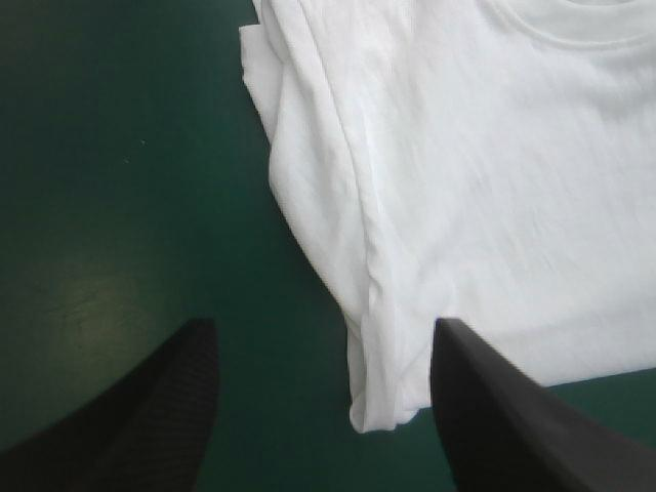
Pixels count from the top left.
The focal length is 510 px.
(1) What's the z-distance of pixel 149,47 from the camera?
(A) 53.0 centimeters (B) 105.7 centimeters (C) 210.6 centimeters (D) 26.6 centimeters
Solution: (D) 26.6 centimeters
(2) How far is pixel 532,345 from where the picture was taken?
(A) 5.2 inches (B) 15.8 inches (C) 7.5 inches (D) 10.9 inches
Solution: (D) 10.9 inches
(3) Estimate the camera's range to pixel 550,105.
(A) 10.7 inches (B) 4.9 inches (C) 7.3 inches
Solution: (A) 10.7 inches
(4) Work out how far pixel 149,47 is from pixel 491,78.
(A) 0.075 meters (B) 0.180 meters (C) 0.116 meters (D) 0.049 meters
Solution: (B) 0.180 meters
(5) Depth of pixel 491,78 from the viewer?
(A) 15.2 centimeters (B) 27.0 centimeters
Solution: (B) 27.0 centimeters
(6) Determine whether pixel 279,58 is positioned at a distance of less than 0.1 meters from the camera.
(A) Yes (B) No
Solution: (B) No
